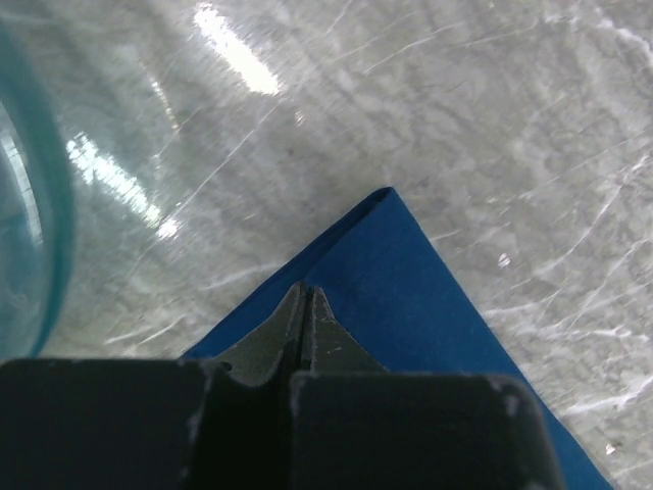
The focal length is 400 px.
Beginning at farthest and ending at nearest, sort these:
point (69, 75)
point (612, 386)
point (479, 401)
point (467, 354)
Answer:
point (612, 386), point (467, 354), point (69, 75), point (479, 401)

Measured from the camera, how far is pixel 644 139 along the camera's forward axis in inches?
8.20

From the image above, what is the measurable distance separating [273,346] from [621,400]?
0.28 meters

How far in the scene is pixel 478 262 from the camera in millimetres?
215

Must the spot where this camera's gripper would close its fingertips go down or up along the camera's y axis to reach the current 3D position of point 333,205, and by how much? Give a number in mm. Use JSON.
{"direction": "up", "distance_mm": 38}

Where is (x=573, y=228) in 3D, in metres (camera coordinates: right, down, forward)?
(0.137, -0.011, 0.218)

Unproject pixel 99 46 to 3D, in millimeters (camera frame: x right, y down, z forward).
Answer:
(-91, -81, 159)

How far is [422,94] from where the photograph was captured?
184 mm

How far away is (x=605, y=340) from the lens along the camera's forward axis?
24.5 cm

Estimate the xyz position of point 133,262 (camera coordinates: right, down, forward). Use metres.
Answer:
(-0.090, 0.007, 0.186)

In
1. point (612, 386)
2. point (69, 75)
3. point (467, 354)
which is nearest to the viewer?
point (69, 75)

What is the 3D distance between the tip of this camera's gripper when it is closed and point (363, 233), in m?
0.06

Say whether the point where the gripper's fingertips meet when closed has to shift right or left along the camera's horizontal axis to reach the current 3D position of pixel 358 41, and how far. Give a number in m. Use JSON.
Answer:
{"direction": "right", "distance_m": 0.021}

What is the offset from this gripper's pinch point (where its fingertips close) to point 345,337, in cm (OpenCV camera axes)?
(1.1, 0.4, -5.4)

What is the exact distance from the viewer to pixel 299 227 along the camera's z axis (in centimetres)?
19.4

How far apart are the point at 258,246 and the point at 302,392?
164 millimetres

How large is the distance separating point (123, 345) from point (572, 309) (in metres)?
0.25

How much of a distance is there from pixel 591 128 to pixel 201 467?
9.28 inches

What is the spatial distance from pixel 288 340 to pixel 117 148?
13.0 cm

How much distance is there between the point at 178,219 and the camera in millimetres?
184

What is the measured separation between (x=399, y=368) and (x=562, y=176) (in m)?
0.14

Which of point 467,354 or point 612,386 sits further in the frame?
point 612,386

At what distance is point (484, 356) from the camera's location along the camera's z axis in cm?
23.4

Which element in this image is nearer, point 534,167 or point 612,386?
point 534,167

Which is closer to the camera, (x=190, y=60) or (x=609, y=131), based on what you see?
(x=190, y=60)

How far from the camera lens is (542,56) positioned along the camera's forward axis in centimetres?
18.7

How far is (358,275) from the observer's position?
205mm
